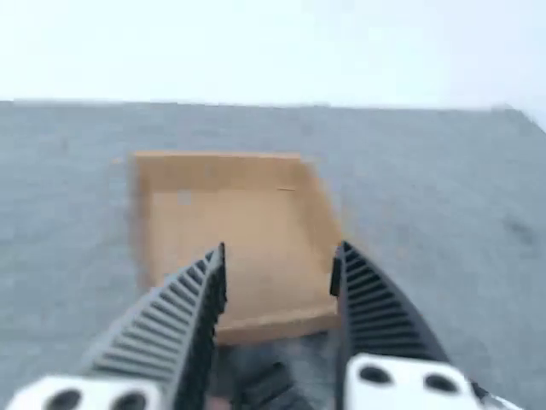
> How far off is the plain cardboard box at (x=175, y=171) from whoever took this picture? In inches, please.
12.2 in
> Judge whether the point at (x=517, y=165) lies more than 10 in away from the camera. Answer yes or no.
yes
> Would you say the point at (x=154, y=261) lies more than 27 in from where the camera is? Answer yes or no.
no
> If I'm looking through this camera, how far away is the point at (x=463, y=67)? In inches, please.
20.9 in
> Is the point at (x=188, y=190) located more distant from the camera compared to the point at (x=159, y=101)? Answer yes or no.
no
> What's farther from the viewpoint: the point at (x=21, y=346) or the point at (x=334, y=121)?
the point at (x=334, y=121)
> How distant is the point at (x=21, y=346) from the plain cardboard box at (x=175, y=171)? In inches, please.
6.1 in
